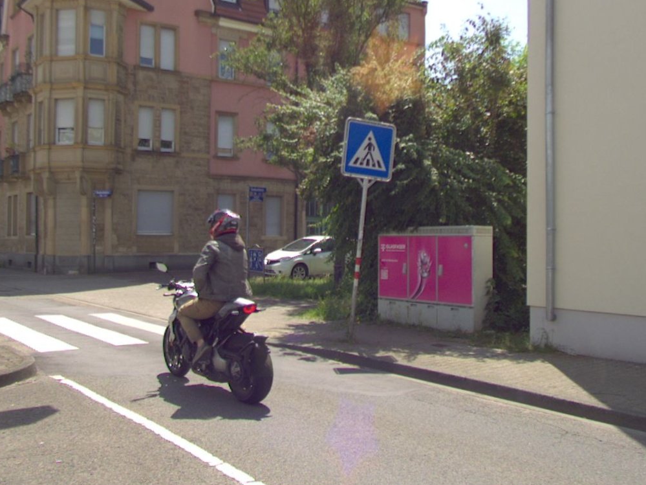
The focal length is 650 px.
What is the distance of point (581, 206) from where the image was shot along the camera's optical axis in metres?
8.38

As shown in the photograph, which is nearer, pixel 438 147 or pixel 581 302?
pixel 581 302

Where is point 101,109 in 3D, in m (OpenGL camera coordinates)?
(-8.66, 5.05, -24.70)

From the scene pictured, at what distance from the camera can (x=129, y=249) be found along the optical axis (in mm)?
25778

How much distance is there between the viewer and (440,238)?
10236 millimetres

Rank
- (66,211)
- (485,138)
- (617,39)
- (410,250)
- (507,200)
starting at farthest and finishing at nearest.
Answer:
(66,211), (485,138), (410,250), (507,200), (617,39)

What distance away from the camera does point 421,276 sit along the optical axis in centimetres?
1052

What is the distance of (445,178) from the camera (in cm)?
1028

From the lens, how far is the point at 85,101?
80.6ft

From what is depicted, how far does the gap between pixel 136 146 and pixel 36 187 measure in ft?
14.6

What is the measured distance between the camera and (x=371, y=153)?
931cm

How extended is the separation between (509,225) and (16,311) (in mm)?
8092

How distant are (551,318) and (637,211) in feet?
5.72

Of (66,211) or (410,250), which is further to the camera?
(66,211)

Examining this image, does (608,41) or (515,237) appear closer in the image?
(608,41)

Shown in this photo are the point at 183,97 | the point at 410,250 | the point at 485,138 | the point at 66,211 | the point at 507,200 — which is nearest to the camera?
the point at 507,200

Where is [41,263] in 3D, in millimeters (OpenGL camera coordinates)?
(-11072, -820, -24926)

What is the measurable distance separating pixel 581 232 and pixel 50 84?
72.3ft

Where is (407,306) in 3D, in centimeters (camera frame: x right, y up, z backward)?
(139, -102, -1075)

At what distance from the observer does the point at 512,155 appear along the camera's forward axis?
34.5ft

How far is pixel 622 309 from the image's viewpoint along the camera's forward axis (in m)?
8.01

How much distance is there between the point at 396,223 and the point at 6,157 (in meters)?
23.8

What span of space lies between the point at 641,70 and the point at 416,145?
3.45 m
